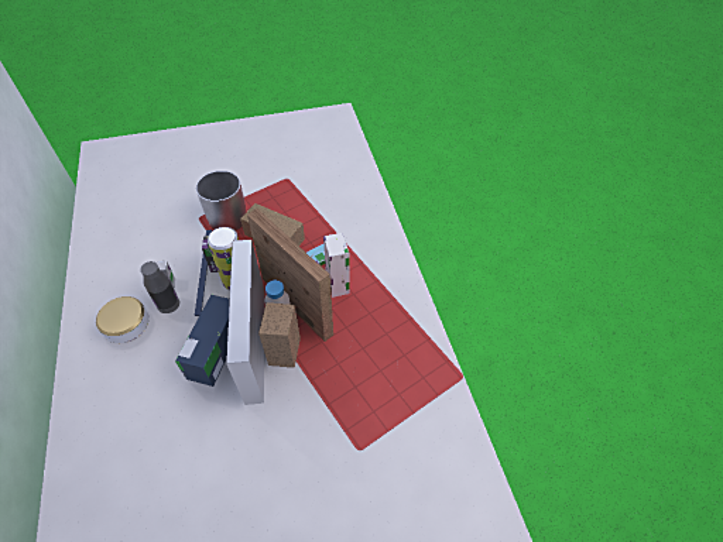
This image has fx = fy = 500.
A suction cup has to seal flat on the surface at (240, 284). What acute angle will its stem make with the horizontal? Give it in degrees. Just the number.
90
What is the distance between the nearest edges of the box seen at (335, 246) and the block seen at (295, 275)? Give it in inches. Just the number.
2.1
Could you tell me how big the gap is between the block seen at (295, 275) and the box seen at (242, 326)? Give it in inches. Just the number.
0.5
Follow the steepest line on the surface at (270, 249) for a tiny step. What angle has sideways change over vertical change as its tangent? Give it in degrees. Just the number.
1
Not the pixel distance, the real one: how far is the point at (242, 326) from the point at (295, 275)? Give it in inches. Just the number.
5.1
